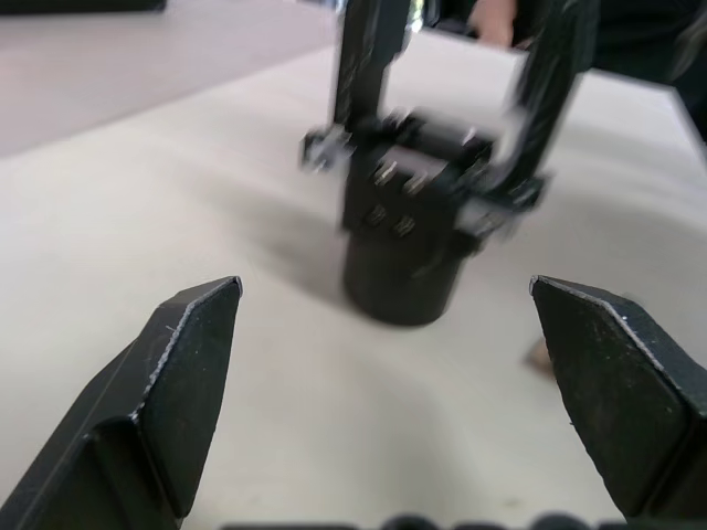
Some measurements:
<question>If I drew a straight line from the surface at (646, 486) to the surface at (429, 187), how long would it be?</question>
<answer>Approx. 9.3 centimeters</answer>
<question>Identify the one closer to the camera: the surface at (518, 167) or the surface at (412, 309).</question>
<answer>The surface at (518, 167)</answer>
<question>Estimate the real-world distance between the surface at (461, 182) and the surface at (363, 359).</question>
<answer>Approx. 7.0 centimeters</answer>
